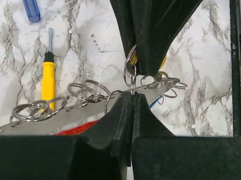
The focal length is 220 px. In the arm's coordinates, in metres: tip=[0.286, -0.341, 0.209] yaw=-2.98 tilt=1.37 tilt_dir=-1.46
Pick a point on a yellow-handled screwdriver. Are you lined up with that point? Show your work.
Yellow-handled screwdriver: at (48, 77)
Where the gripper would land if lowered vertically: (111, 144)
Error right in the picture: about -0.100 m
Error up in the picture: about 0.087 m
Picture right, in the arm's axes = (cos(yaw), sin(yaw)) = (cos(-2.98), sin(-2.98)) = (-0.987, -0.161)
Picture up, in the arm's axes = (-sin(yaw), cos(yaw)) = (0.161, -0.987)
Move = error right * picture right + error up * picture up = -0.100 * (-0.987, -0.161) + 0.087 * (0.161, -0.987) = (0.113, -0.070) m
New position = tip + move = (0.286, -0.341) + (0.113, -0.070) = (0.399, -0.411) m
Length of the move = sqrt(0.113^2 + (-0.070)^2) = 0.133 m
Lined up (within 0.02 m)? 0.133 >= 0.02, so no
